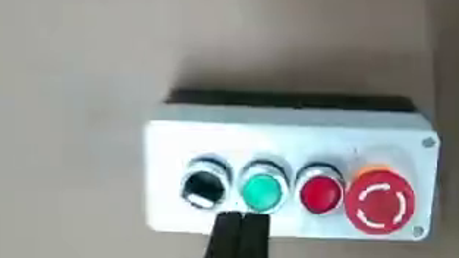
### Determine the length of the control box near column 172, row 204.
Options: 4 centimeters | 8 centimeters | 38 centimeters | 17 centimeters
17 centimeters

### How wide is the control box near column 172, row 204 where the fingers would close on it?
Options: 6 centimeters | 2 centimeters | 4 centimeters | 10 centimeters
10 centimeters

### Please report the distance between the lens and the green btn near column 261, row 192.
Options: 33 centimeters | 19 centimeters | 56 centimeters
33 centimeters

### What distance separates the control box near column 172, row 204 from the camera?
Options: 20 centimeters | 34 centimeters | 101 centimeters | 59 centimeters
34 centimeters

